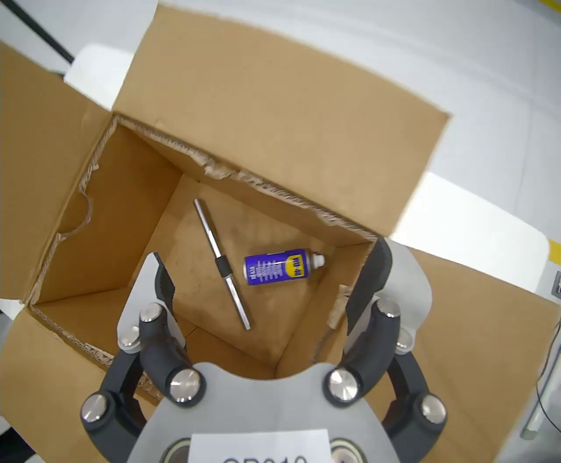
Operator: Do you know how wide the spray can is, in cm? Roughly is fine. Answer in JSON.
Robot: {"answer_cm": 4}
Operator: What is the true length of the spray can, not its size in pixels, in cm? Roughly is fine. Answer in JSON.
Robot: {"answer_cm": 10}
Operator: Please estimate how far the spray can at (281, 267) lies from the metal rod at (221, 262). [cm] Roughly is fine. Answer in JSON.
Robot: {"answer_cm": 10}
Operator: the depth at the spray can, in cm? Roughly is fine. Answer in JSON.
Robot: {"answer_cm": 29}
